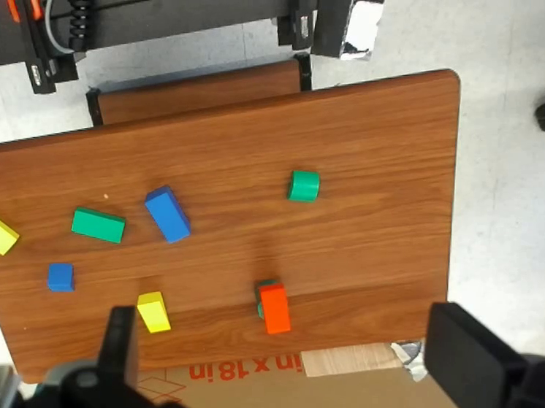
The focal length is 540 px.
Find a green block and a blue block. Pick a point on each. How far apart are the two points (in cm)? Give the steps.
Green block: at (97, 225), depth ≈ 64.6 cm
Blue block: at (162, 205), depth ≈ 61.1 cm
Difference across the image ≈ 8.3 cm
Depth difference = 64.6 - 61.1 = 3.5 cm
Distance = sqrt(difference across the image^2 + depth difference^2) = sqrt(8.3^2 + 3.5^2) = 9.0 cm
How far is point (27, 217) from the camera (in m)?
0.662
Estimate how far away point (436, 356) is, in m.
0.156
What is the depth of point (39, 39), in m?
0.529
